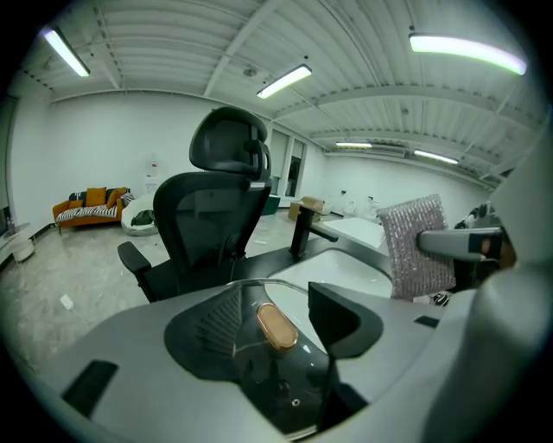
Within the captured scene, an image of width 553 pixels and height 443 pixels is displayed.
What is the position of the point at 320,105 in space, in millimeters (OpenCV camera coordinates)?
(935, -2391, 2110)

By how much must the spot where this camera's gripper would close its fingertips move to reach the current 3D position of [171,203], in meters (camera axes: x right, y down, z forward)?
(-0.204, -0.084, 0.096)

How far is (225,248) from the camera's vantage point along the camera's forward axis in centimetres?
53.9

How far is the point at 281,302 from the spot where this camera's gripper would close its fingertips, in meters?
0.20

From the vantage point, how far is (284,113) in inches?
112.59

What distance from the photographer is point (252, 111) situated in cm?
276.2

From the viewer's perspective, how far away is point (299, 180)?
472.2 centimetres

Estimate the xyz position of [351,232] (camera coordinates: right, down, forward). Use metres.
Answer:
(0.914, 0.150, 1.454)

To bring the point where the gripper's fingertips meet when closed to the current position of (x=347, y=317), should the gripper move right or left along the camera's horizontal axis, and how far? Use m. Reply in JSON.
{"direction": "right", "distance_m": 0.033}

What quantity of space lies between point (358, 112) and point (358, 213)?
327.8 cm

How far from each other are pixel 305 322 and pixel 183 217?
0.33m

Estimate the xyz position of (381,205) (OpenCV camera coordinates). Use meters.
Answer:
(3.556, -0.491, 3.686)

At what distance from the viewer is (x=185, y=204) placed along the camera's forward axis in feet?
0.76

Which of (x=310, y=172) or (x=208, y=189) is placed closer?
(x=208, y=189)

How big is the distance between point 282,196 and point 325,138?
2.48 m

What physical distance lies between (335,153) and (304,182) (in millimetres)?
1661

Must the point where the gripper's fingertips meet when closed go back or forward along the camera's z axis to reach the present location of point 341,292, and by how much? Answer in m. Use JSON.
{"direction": "back", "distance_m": 0.027}

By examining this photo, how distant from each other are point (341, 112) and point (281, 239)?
318.5cm

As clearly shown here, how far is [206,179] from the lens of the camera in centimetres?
24.8

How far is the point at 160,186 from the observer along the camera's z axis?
186 millimetres

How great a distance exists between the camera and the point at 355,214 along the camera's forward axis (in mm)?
4346

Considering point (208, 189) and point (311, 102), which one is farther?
point (311, 102)

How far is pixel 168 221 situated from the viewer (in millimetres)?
219

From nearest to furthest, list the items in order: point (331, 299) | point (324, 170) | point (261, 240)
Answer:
1. point (331, 299)
2. point (261, 240)
3. point (324, 170)

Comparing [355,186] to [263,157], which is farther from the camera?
[355,186]

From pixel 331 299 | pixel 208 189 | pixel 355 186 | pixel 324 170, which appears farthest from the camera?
pixel 324 170

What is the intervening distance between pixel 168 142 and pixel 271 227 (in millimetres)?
2938
